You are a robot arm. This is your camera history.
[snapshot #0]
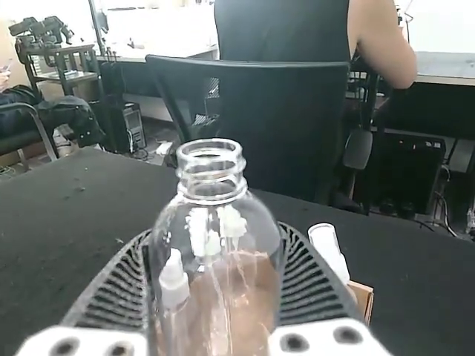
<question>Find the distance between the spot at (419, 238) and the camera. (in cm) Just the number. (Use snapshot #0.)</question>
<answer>42</answer>
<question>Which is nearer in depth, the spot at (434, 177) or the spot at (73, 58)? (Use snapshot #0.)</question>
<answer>spot at (434, 177)</answer>
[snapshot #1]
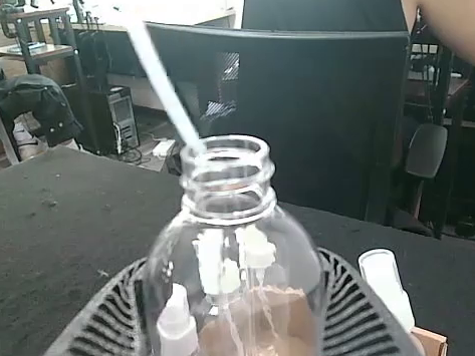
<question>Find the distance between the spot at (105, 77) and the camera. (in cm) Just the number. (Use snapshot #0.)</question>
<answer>229</answer>
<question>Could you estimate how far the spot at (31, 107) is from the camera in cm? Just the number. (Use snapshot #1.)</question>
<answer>186</answer>
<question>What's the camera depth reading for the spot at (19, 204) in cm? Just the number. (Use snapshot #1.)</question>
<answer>58</answer>
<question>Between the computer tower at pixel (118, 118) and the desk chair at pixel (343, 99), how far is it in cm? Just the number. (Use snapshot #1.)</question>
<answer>185</answer>
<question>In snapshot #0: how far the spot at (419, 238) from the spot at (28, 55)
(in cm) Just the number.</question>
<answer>226</answer>
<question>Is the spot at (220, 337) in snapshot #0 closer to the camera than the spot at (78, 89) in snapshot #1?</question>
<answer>Yes</answer>
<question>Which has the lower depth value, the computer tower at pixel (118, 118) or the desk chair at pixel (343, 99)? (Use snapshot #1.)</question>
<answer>desk chair</answer>
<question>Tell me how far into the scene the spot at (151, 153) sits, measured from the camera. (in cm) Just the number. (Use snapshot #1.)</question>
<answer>235</answer>
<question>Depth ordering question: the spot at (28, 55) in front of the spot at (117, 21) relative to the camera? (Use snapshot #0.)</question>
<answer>Yes</answer>
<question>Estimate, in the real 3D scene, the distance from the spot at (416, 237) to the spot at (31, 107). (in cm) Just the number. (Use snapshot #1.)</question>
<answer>175</answer>
